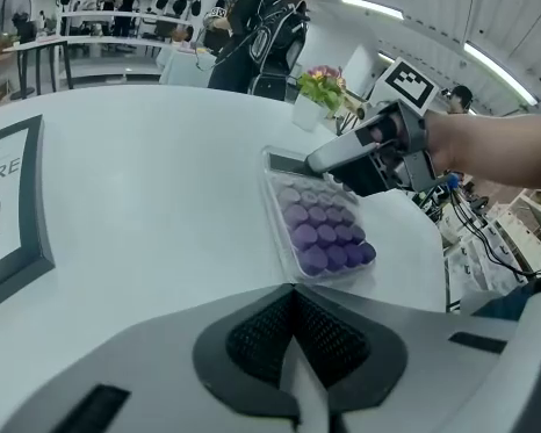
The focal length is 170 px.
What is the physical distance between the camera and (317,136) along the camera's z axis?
0.381 m

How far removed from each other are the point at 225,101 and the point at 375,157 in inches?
12.34

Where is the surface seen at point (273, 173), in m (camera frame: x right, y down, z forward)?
(0.003, -0.051, 0.205)

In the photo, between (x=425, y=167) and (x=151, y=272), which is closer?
(x=151, y=272)

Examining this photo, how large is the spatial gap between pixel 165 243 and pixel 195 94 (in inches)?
12.64

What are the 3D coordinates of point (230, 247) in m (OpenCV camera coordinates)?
(-0.033, 0.026, 0.142)

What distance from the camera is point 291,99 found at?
424.1 cm

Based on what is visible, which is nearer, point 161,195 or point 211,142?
point 161,195

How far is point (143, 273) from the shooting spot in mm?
100

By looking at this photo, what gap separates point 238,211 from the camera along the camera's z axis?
0.166 m

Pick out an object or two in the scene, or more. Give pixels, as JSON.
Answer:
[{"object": "calculator", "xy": [318, 230]}]

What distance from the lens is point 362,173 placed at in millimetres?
208

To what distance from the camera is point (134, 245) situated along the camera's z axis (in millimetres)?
107

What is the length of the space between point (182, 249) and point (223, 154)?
131 mm

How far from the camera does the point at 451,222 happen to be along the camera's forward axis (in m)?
1.825

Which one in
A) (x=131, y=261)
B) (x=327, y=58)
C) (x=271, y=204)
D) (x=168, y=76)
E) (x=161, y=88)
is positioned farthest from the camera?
(x=327, y=58)

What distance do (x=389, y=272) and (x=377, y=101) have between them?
8.75 inches

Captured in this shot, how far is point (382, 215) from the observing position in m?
0.270
